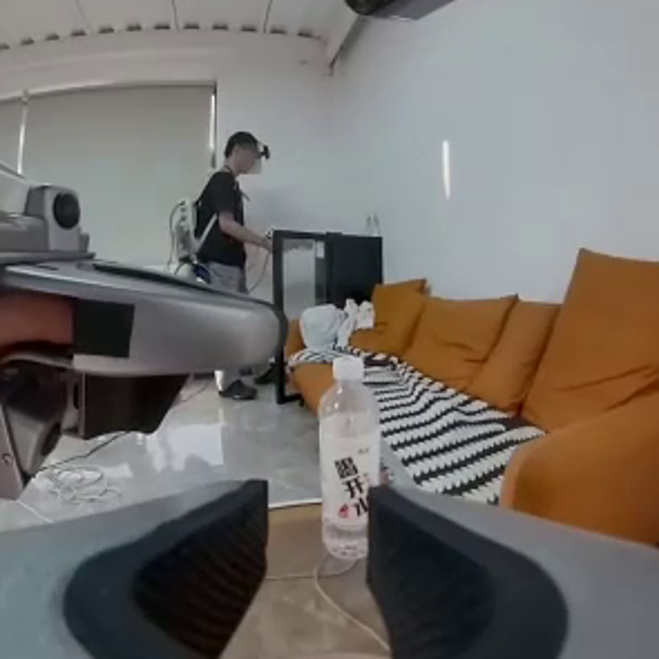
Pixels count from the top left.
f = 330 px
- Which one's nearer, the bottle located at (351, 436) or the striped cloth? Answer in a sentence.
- The bottle is closer.
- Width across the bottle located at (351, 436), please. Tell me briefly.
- About 6.0 cm.
